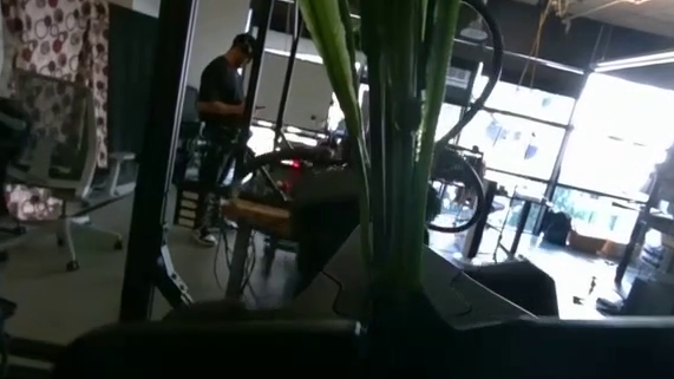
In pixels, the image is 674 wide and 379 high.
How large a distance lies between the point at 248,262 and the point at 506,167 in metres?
3.619

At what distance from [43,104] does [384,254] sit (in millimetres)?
3800

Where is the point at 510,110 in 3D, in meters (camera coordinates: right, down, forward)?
(2.011, -0.916, 4.338)

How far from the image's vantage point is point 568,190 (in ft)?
14.120

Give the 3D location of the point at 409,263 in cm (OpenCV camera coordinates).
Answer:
(1.5, 1.5, 7.8)

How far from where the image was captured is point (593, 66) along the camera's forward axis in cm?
410.2

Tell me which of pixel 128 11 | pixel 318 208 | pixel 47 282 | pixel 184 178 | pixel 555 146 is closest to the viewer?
pixel 318 208

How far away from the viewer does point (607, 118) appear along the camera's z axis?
4141mm

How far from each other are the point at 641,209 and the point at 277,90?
3.614m

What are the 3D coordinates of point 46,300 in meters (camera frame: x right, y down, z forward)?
(-1.634, 0.625, 2.208)

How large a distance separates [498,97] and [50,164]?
4.380m

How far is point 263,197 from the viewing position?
5.936 feet

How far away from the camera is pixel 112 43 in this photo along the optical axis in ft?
11.978

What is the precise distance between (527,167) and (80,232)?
14.587ft

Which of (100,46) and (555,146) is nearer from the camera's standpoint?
(100,46)

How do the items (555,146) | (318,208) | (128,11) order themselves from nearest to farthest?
(318,208), (128,11), (555,146)

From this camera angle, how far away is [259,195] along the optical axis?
1.834 metres

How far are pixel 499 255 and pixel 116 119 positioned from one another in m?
4.146

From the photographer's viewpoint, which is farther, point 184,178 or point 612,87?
point 612,87

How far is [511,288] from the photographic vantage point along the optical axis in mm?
170

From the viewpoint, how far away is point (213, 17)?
386.2 centimetres

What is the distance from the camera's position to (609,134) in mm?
4151

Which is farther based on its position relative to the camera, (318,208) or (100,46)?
(100,46)
